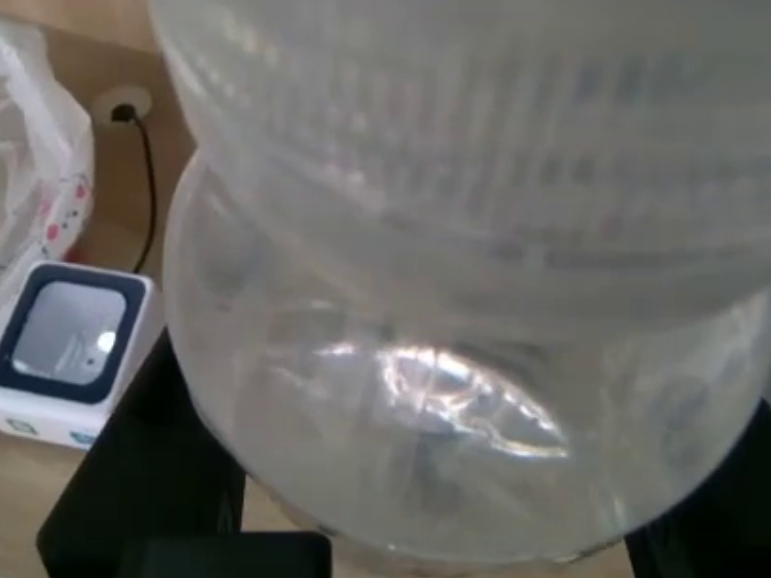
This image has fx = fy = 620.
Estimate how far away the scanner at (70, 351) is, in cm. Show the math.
True span ≈ 12.7 cm
Edge pixels: (32, 437), (107, 271)
Span in the image = √((107 - 32)² + (437 - 271)²) = 182 px
Depth = focal length × true span / span in the image = 620 × 12.7 / 182 = 43.3 cm
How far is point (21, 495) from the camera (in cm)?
43.2
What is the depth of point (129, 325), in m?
0.44
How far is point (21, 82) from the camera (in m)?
0.48
